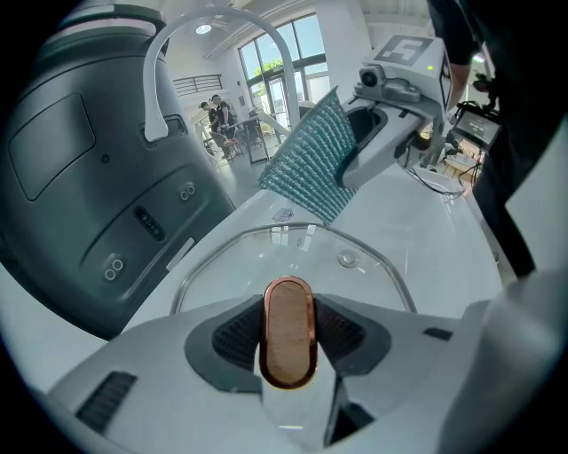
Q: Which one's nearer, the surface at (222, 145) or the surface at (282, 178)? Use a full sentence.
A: In the depth comparison of the surface at (222, 145) and the surface at (282, 178), the closer one is the surface at (282, 178).
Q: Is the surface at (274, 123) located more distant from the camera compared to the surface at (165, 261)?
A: No
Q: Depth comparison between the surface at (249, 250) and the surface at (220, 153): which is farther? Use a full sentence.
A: Comparing the surface at (220, 153) and the surface at (249, 250), the more distant object is the surface at (220, 153).
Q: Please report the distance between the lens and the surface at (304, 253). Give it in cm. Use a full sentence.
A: The surface at (304, 253) lies at roughly 20.1 cm from the camera.
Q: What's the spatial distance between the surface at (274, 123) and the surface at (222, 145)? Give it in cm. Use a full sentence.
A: Measured in 3D, the distance from the surface at (274, 123) to the surface at (222, 145) is 336.2 cm.
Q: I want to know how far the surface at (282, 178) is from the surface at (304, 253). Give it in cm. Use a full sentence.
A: The real-world distance between the surface at (282, 178) and the surface at (304, 253) is approximately 13.4 cm.
